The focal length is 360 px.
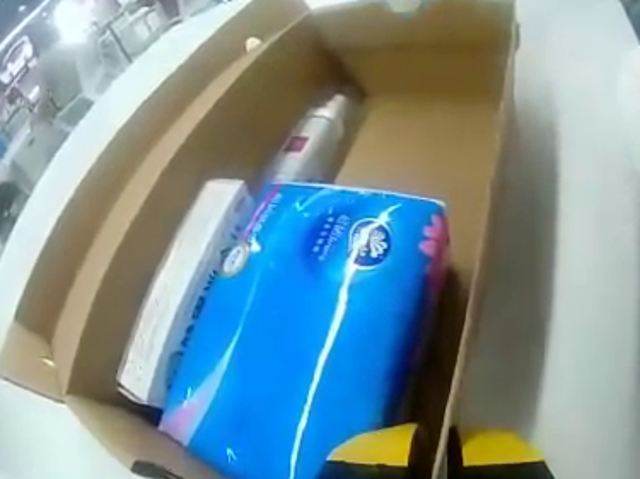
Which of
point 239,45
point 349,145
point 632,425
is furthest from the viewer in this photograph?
point 239,45

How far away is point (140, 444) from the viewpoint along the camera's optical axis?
11.3 cm

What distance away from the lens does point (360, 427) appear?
0.108m

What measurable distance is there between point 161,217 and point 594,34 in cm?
42.8

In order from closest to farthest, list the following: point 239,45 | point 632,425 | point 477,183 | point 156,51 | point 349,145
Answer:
1. point 632,425
2. point 477,183
3. point 349,145
4. point 239,45
5. point 156,51

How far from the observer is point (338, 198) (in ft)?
0.517

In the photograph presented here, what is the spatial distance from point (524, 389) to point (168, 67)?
0.780m

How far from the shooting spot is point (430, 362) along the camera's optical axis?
6.17 inches

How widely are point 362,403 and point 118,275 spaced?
0.127 m

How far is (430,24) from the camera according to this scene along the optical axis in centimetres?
21.0

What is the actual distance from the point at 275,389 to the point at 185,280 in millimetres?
70

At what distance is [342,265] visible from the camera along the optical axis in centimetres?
13.7

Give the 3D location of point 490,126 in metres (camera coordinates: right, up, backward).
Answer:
(0.114, 0.082, -0.225)

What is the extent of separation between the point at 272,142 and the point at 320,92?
0.211 ft

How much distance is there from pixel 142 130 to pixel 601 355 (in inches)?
14.85

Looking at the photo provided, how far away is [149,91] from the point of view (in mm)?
594

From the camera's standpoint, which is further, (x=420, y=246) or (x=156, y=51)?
(x=156, y=51)

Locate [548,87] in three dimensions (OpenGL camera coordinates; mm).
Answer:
(176, 131, -235)

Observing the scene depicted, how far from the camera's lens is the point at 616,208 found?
0.161 metres

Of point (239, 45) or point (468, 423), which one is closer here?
point (468, 423)

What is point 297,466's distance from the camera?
0.345 feet

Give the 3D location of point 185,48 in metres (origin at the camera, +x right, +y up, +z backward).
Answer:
(-0.323, 0.408, -0.677)
